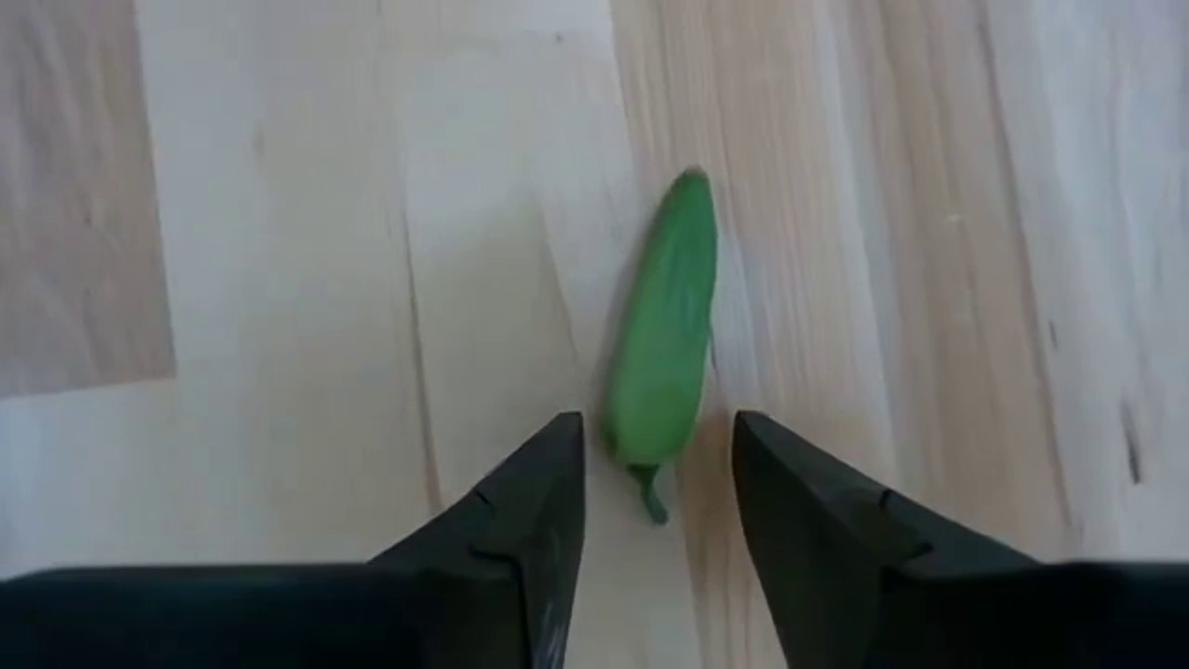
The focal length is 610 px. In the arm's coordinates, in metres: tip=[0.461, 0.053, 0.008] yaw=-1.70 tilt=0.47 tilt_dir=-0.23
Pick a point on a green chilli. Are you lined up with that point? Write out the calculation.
Green chilli: at (664, 344)
Going straight down, the gripper lands at: (659, 440)
Error right in the image ≈ 0.001 m
Error up in the image ≈ 0.017 m
Image right, in the arm's axes = (cos(yaw), sin(yaw)) = (cos(-1.70), sin(-1.70)) = (-0.129, -0.992)
Image up, in the arm's axes = (-sin(yaw), cos(yaw)) = (0.992, -0.129)
Move = error right × image right + error up × image up = 0.001 × (-0.129, -0.992) + 0.017 × (0.992, -0.129) = (0.017, -0.003) m
New position = tip + move = (0.461, 0.053) + (0.017, -0.003) = (0.478, 0.050) m
Distance to move = √(0.017² + (-0.003)²) = 0.017 m
Lined up (within 0.02 m)? 0.017 < 0.02, so yes
